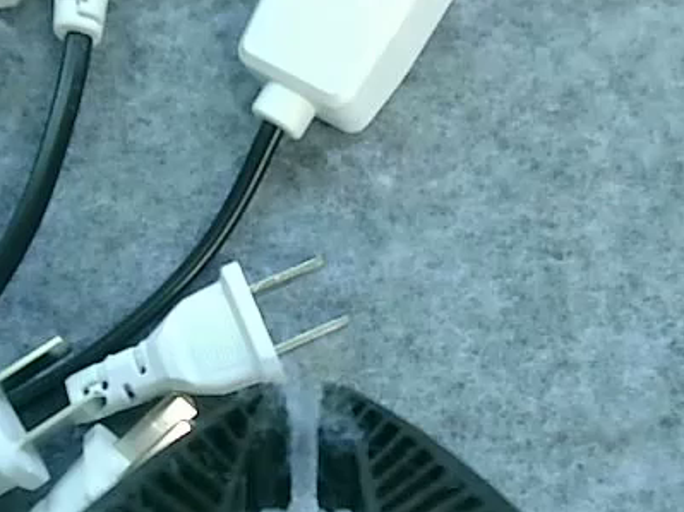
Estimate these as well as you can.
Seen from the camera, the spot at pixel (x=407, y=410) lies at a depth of fifteen centimetres.
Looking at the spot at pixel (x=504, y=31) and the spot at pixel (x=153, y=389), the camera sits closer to the spot at pixel (x=153, y=389).
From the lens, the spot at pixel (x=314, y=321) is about fifteen centimetres away.
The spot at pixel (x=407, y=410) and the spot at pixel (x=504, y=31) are eight centimetres apart.
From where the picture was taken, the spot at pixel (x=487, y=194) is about sixteen centimetres away.
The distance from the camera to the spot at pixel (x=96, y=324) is fifteen centimetres.
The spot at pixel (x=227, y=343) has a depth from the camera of fourteen centimetres.
